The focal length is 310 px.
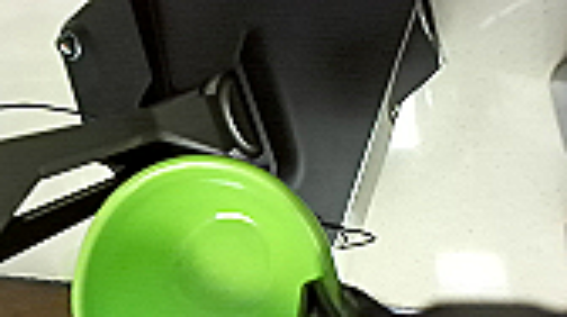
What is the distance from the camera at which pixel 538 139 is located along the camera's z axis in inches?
23.52

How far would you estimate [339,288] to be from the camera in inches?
5.23

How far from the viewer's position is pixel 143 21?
1.787ft

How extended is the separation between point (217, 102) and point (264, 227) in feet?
0.813

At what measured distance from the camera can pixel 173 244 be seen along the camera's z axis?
0.177 m

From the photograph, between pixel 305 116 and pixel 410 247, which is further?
pixel 410 247

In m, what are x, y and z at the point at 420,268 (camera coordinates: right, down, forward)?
(0.336, 0.269, 0.747)

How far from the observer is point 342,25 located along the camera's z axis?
1.263 feet

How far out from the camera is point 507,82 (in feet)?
1.933

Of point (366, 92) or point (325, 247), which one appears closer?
point (325, 247)

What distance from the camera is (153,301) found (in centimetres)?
16.7

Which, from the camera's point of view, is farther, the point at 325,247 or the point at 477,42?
the point at 477,42

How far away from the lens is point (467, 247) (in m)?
0.697

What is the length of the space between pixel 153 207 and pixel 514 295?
0.837m

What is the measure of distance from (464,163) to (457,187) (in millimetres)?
56

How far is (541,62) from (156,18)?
2.337 feet

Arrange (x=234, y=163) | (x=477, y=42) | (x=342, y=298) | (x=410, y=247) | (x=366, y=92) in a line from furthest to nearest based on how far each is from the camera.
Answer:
1. (x=410, y=247)
2. (x=477, y=42)
3. (x=366, y=92)
4. (x=234, y=163)
5. (x=342, y=298)

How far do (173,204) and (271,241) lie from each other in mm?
58

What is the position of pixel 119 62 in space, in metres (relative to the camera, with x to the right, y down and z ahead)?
(-0.301, -0.179, 0.564)

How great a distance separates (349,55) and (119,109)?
0.444m

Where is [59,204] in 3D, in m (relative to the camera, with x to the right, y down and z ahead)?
(-0.175, 0.036, 0.239)

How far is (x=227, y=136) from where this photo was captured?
38.0 cm

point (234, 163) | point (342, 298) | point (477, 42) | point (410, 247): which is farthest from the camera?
point (410, 247)
